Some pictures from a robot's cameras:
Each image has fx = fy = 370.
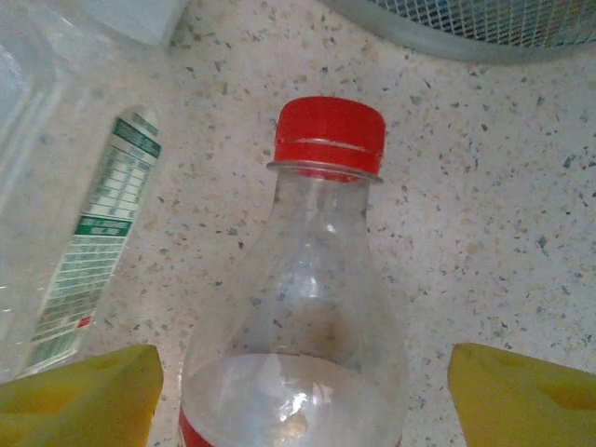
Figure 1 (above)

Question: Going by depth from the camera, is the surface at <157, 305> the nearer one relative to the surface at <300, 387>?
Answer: no

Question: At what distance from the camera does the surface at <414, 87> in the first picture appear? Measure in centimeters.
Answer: 13 cm

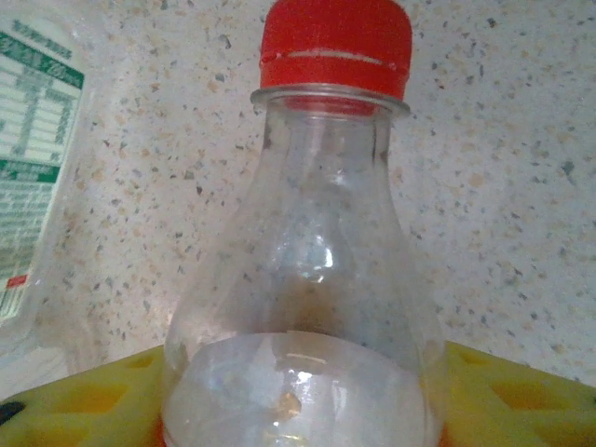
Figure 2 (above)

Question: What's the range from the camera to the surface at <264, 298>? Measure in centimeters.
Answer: 7 cm

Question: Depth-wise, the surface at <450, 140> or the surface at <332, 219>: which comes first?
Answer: the surface at <332, 219>

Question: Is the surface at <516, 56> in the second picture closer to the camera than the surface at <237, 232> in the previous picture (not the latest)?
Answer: yes

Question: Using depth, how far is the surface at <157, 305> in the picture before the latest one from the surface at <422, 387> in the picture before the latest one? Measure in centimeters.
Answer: 10 cm

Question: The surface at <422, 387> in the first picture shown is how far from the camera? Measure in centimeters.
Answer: 14 cm

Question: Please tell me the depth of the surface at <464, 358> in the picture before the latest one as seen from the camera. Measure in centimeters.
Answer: 9 cm

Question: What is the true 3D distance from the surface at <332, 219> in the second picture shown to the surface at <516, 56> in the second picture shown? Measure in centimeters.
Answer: 8 cm

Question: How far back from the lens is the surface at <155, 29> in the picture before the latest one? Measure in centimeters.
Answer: 12 cm

